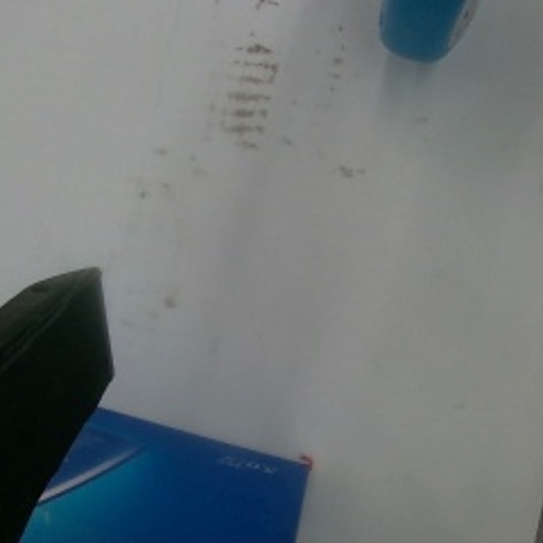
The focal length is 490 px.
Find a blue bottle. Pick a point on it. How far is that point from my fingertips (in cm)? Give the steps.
Where the fingertips would meet: pixel (327, 304), depth ≈ 11.4 cm
Blue bottle: pixel (424, 26), depth ≈ 24.7 cm
Ahead = object depth − fingertip depth = 24.7 − 11.4 = 13.3 cm
Right of the fingertips ≈ 6.0 cm
Down from the fingertips ≈ -13.2 cm
Distance = √(ahead² + right² + down²) = √(13.3² + 6.0² + (-13.2)²) = 19.7 cm
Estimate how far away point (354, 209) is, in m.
0.318
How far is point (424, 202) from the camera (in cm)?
31.4
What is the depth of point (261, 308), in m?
0.321
